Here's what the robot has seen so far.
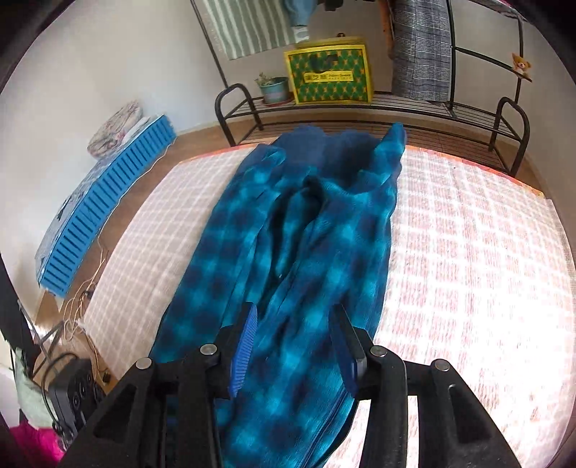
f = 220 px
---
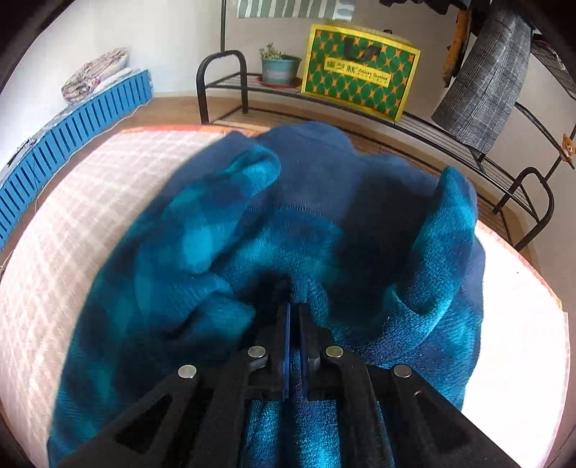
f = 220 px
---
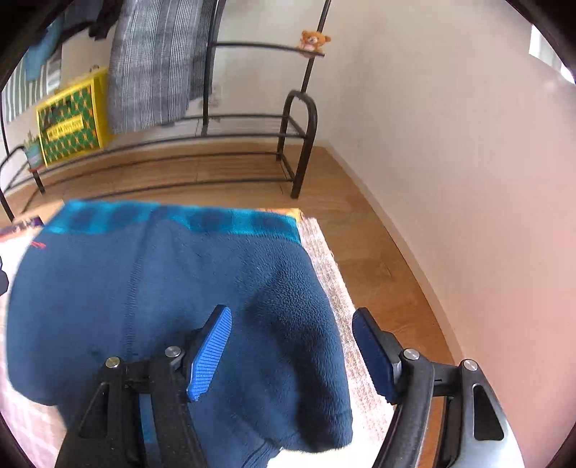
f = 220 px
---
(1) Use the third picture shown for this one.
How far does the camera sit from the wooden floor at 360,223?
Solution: 851 millimeters
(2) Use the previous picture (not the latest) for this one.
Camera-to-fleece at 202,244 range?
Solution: 111 millimeters
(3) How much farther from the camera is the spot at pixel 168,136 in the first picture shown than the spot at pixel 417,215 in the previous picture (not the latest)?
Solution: 1454 millimeters
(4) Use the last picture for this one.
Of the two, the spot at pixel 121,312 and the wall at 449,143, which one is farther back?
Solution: The wall at 449,143
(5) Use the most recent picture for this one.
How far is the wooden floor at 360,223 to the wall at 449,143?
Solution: 473 millimeters
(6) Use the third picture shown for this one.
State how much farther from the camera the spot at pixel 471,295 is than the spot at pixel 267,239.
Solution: 315 millimeters
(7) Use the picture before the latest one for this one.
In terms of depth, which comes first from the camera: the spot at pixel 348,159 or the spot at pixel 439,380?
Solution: The spot at pixel 439,380
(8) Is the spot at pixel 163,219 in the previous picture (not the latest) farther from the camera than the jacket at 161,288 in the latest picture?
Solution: No
